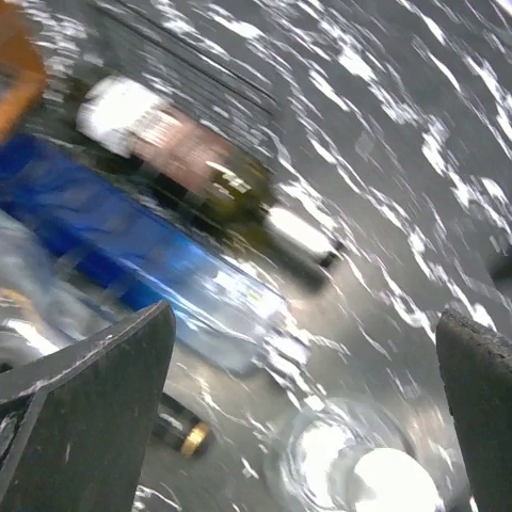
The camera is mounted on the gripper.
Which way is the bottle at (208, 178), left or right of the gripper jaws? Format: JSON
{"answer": "left"}
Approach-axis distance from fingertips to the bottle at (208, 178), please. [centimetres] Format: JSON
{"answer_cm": 22.3}
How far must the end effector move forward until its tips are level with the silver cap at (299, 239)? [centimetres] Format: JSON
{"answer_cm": 19.0}
